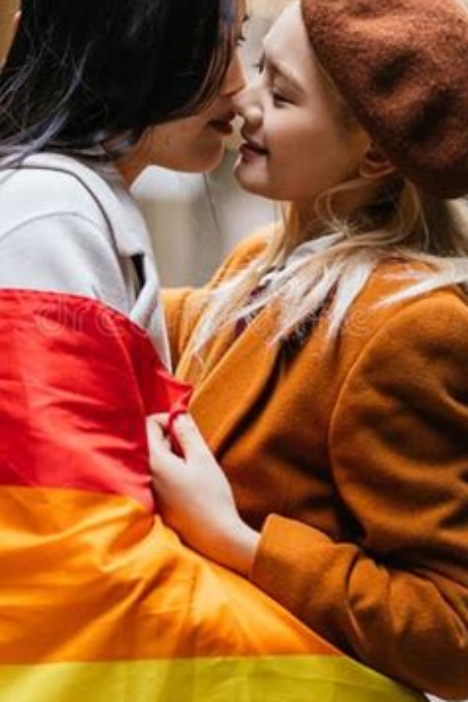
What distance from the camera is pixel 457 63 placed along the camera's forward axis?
8.41ft

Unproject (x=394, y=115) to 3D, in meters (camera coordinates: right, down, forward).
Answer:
(0.17, -0.25, 2.55)

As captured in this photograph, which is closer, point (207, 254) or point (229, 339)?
point (229, 339)

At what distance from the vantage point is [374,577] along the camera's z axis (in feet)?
8.05

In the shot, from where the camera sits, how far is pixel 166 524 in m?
2.44

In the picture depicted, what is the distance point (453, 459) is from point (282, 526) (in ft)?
0.61

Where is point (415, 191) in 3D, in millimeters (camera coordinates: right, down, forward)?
(199, -175, 2686)

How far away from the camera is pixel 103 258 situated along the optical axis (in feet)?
8.04

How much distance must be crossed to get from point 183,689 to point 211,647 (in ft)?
0.16

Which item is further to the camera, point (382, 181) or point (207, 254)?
point (207, 254)

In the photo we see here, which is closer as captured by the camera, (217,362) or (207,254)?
(217,362)

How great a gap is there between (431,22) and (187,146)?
0.29 meters

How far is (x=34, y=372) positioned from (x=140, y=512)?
0.17m

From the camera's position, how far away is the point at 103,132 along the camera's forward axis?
2.53 meters

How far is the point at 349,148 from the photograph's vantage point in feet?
8.73

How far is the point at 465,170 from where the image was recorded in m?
2.60

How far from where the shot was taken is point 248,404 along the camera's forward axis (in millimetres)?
2578

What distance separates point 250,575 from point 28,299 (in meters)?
0.36

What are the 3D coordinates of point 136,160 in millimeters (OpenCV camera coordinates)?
(-103, -201, 2580)

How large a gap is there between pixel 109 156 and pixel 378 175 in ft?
1.06

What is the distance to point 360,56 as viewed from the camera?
2.56 meters
